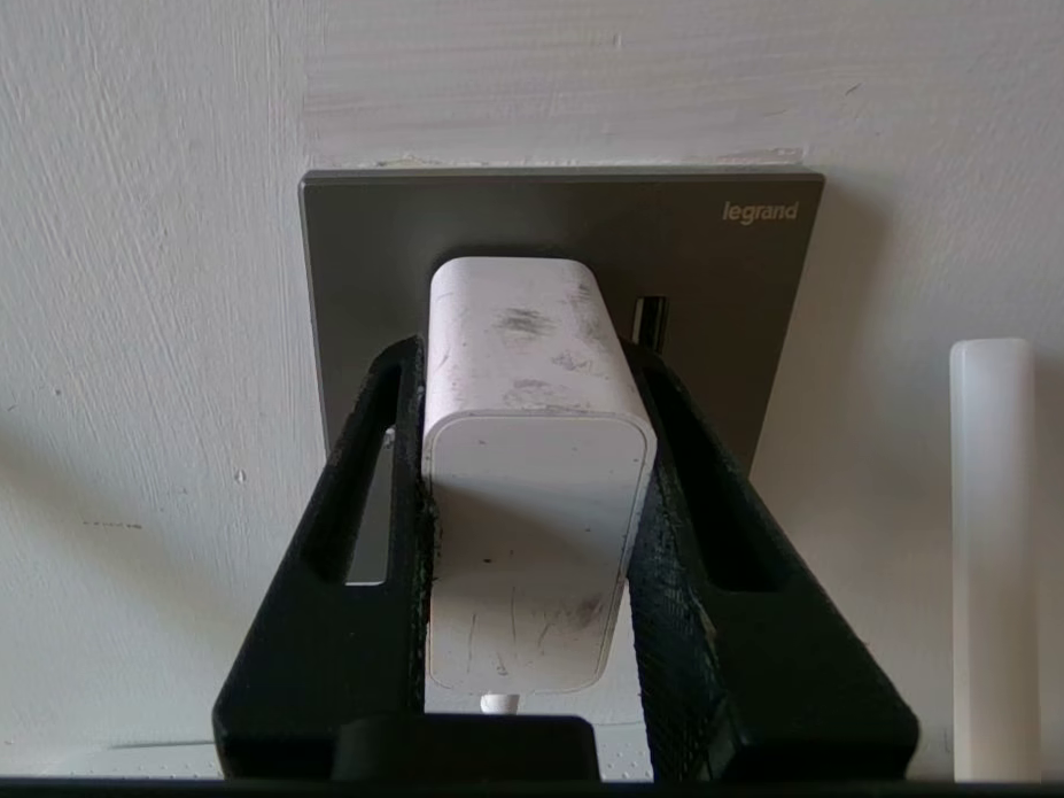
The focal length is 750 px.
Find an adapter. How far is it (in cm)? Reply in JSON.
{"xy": [534, 430], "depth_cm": 9.4}
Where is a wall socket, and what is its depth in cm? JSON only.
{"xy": [561, 217], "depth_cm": 12.9}
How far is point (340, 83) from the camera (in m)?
0.12
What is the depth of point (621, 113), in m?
0.13
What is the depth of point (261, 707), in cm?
6.6
